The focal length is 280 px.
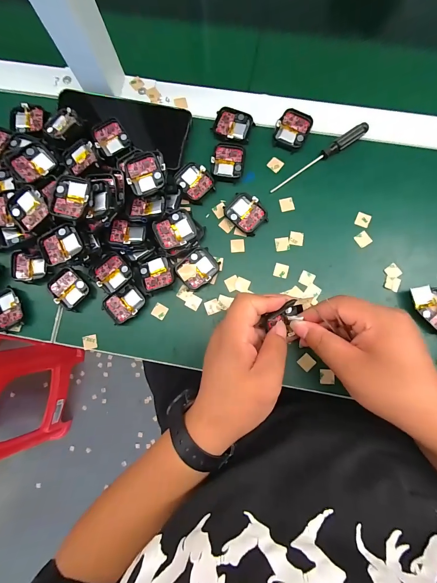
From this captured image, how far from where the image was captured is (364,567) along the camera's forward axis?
0.605ft

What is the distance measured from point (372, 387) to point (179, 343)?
0.632 feet

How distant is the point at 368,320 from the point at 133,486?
27.7 centimetres

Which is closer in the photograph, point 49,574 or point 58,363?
point 49,574

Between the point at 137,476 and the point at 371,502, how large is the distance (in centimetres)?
21.7

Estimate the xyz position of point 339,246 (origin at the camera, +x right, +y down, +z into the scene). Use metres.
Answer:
(0.138, -0.052, 0.317)

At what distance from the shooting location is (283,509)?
0.734ft

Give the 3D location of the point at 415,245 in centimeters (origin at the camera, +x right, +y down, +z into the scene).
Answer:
(22.6, -5.2, 31.8)

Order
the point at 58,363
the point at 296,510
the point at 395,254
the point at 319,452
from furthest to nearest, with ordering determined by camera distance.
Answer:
the point at 58,363, the point at 395,254, the point at 319,452, the point at 296,510

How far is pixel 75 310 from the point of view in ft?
1.036

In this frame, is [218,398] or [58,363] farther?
[58,363]

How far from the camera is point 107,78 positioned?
1.042 feet

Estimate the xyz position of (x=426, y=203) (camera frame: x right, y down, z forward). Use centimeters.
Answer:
(24.1, -10.1, 32.1)

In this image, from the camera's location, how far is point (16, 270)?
1.042 ft

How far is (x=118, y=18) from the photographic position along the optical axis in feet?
1.374

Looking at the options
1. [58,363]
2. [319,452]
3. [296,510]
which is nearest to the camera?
[296,510]

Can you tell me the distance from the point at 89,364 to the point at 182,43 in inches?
38.29

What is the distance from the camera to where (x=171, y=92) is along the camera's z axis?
34.9 cm

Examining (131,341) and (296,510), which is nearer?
(296,510)

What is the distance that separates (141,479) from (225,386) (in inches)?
5.96

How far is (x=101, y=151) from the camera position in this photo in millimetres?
321

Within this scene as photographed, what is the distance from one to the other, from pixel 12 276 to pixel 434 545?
1.480 ft

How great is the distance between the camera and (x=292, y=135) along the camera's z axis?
328mm
